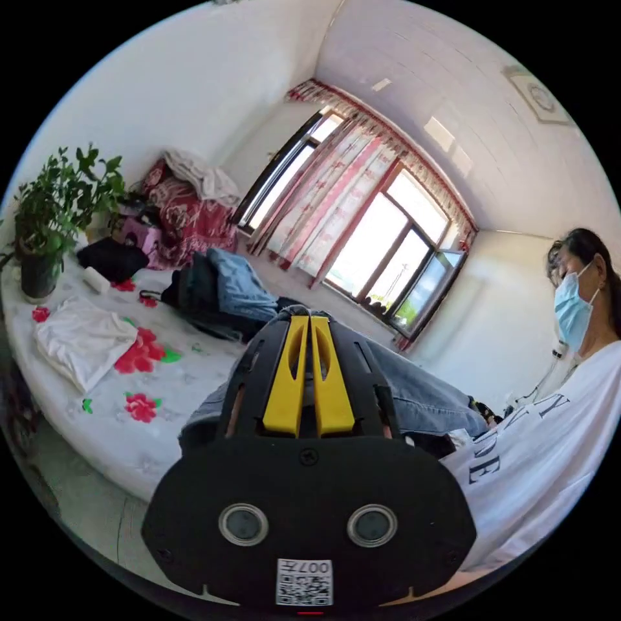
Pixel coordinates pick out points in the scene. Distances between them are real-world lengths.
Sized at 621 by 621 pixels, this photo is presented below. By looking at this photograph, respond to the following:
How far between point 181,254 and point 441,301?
405.8 centimetres

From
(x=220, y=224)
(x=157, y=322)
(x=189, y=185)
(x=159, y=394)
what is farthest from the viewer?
(x=220, y=224)

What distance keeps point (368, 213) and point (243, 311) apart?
106.32 inches

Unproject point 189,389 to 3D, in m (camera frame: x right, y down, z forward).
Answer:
(-0.499, 0.298, 0.597)

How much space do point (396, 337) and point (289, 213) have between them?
304.3 centimetres

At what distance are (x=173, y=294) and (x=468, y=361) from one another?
141.20 inches

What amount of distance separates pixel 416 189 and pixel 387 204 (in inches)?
29.34

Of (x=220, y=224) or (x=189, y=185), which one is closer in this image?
(x=189, y=185)

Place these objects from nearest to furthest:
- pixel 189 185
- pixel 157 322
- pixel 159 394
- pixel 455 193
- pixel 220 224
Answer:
pixel 159 394, pixel 157 322, pixel 189 185, pixel 220 224, pixel 455 193

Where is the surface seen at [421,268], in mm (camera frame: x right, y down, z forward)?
(2183, -940, 3207)

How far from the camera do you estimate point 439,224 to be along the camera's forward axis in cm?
286.2

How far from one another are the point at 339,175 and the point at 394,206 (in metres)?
1.132

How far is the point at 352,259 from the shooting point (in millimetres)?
2966

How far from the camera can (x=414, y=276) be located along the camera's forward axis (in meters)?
3.276

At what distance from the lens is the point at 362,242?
2867mm

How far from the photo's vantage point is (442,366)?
2.589m

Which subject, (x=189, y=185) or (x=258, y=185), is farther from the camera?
(x=258, y=185)

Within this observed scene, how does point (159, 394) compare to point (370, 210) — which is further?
point (370, 210)

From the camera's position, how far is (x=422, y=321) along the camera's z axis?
302.3 cm

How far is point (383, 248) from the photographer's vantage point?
295.9cm

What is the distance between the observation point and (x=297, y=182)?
7.192 feet

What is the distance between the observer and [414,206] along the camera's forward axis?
8.690 ft

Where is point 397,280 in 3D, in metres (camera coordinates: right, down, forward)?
(1.666, -0.692, 3.319)
